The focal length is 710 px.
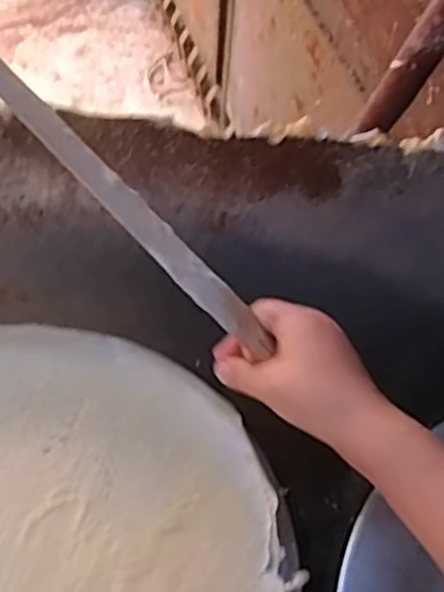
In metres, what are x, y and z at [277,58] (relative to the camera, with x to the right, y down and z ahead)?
(0.090, -0.388, 1.178)

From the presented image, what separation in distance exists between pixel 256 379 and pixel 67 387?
0.534 ft

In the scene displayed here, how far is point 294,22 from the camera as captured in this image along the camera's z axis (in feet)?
3.562

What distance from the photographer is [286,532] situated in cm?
49.3

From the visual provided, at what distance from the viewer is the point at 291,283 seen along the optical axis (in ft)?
2.293

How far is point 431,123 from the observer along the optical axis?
2.679ft

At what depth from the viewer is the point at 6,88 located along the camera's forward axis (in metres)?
0.433

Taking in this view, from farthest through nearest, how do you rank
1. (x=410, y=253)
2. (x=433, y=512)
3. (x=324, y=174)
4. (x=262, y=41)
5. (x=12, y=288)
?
(x=262, y=41)
(x=12, y=288)
(x=410, y=253)
(x=324, y=174)
(x=433, y=512)

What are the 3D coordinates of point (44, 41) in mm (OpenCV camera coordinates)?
(-492, -705, 1951)

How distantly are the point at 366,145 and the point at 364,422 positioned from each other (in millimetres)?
199

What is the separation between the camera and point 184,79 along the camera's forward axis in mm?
1914

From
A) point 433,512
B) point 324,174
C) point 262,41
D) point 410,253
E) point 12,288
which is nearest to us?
point 433,512

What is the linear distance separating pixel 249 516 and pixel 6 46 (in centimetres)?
180.3

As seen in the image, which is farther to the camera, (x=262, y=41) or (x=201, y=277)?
(x=262, y=41)

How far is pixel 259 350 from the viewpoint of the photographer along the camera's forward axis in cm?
46.4

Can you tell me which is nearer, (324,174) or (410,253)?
(324,174)

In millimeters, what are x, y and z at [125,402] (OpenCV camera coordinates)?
(-73, 81, 531)

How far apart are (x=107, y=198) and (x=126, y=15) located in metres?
1.786

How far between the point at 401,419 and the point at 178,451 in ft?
0.566

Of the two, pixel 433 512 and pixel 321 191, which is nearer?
pixel 433 512

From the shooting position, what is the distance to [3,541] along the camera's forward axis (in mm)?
471

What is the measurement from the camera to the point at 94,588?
1.513ft

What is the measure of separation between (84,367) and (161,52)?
5.291 ft
